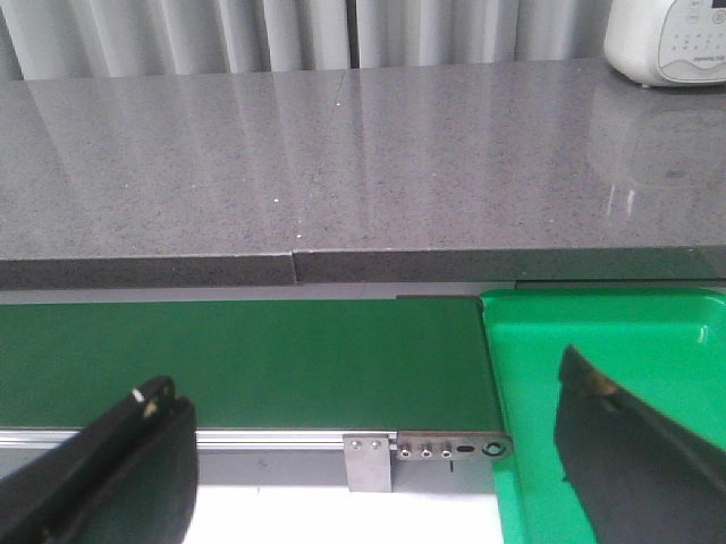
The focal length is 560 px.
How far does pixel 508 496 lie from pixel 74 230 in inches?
19.97

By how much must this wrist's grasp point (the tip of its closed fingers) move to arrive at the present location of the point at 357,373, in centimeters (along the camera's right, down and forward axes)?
(-0.4, 6.0, 33.2)

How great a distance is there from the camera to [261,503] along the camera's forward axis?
43.7 centimetres

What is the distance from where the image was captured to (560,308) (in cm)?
56.8

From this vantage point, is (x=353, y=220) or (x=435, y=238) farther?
(x=353, y=220)

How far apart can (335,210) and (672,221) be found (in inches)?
13.43

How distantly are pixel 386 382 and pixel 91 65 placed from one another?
102.1 cm

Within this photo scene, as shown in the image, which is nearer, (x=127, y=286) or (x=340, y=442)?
(x=340, y=442)

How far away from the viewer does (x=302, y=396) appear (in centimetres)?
43.2

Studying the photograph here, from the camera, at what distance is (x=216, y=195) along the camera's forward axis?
0.66 m

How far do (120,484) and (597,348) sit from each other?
53.9 cm

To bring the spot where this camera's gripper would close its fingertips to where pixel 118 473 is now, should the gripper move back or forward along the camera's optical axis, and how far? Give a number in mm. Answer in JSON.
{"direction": "back", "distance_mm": 30}

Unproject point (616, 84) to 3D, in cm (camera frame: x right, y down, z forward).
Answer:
(41.1, -27.9, 90.1)

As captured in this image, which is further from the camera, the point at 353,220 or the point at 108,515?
the point at 353,220

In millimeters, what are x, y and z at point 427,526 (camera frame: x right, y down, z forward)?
(50, 197, 414)

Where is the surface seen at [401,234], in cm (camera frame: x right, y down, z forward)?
(4.2, -2.5, 56.9)

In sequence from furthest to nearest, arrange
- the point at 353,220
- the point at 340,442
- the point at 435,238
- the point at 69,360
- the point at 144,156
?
the point at 144,156 → the point at 353,220 → the point at 435,238 → the point at 69,360 → the point at 340,442

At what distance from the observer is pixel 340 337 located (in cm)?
48.3

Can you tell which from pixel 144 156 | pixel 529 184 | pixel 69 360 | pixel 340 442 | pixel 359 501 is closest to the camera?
pixel 340 442

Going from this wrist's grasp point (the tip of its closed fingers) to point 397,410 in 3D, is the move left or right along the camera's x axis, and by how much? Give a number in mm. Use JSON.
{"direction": "right", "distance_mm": 25}

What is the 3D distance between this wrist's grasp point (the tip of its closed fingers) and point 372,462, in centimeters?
32.2

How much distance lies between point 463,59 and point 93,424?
3.536ft

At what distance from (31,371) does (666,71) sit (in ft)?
2.85

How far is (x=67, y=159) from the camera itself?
77.8 cm

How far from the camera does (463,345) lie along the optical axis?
0.47 meters

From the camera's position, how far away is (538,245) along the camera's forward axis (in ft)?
1.76

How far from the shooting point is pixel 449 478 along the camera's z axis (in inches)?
17.50
